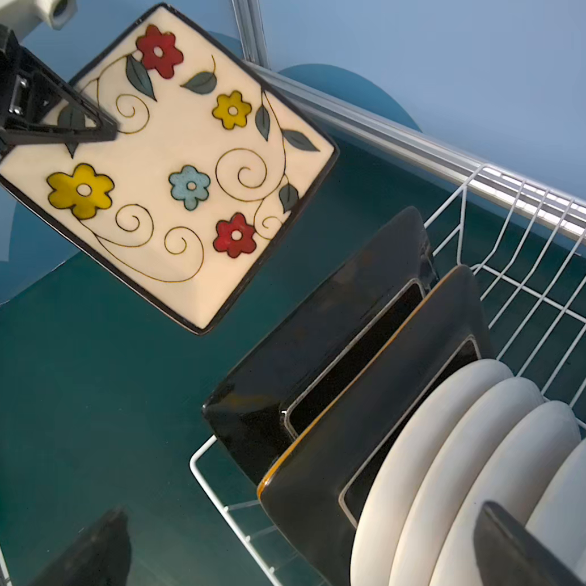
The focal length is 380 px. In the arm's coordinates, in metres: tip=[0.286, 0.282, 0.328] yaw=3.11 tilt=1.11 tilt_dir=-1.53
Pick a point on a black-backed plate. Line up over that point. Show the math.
Black-backed plate: pixel (288, 379)
Where the gripper would land: (328, 575)
Offset right in the image ≈ -0.016 m
Offset up in the image ≈ 0.096 m
Image right, in the arm's axes = (cos(yaw), sin(yaw)) = (cos(3.11), sin(3.11)) = (-1.000, 0.032)
Image up, in the arm's axes = (-sin(yaw), cos(yaw)) = (-0.032, -1.000)
Move = offset right × image right + offset up × image up = -0.016 × (-1.000, 0.032) + 0.096 × (-0.032, -1.000) = (0.013, -0.097) m
New position = tip + move = (0.286, 0.282) + (0.013, -0.097) = (0.299, 0.185) m
Length of the move = √(0.013² + (-0.097)²) = 0.098 m
Lined up before moving (within 0.02 m)? 0.098 ≥ 0.02, so no
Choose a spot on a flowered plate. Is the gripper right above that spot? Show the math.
Flowered plate: pixel (178, 201)
Where the gripper would land: (328, 575)
Offset right in the image ≈ -0.108 m
Offset up in the image ≈ 0.246 m
Image right, in the arm's axes = (cos(yaw), sin(yaw)) = (cos(3.11), sin(3.11)) = (-1.000, 0.032)
Image up, in the arm's axes = (-sin(yaw), cos(yaw)) = (-0.032, -1.000)
Move = offset right × image right + offset up × image up = -0.108 × (-1.000, 0.032) + 0.246 × (-0.032, -1.000) = (0.100, -0.249) m
New position = tip + move = (0.286, 0.282) + (0.100, -0.249) = (0.386, 0.033) m
Length of the move = √(0.100² + (-0.249)²) = 0.268 m
Lined up (within 0.02 m)? 0.268 ≥ 0.02, so no
